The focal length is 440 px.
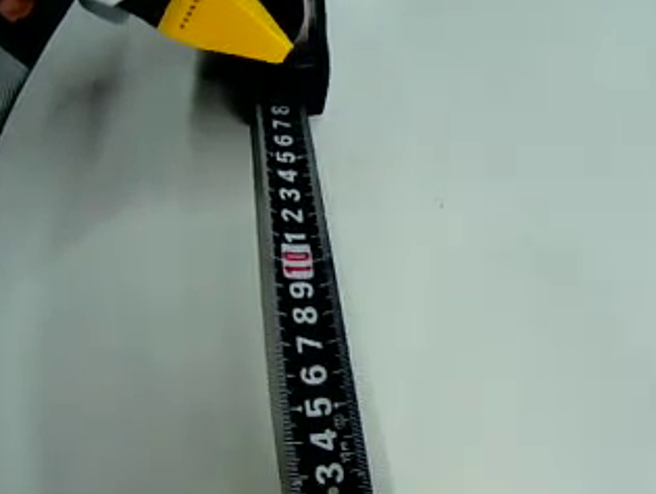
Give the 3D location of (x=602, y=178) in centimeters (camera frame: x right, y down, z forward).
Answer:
(12.9, -3.8, 18.1)

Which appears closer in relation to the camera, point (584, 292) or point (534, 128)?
point (584, 292)

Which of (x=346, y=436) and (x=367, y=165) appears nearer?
(x=346, y=436)

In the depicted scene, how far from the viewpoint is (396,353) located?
0.467 feet

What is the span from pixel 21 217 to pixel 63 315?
0.233 feet

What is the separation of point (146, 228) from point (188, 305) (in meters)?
0.04

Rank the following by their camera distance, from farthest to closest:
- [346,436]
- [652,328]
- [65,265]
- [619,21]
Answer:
[619,21]
[65,265]
[652,328]
[346,436]

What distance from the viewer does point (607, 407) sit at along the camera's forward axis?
0.13 m

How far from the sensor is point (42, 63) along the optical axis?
265mm

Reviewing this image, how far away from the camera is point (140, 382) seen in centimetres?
14.1

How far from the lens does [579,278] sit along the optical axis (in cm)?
15.4

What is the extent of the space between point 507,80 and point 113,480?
0.26 metres

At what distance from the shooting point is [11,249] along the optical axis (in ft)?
0.58

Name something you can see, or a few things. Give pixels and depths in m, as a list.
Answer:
- blade [305,313]: 0.134 m
- white tabletop [586,230]: 0.166 m
- black case [296,1]: 0.159 m

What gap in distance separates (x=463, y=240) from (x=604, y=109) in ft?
0.45

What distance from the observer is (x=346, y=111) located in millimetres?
202

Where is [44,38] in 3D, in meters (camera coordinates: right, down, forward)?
(-0.232, -0.186, 0.285)

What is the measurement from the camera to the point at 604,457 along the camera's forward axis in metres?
0.12
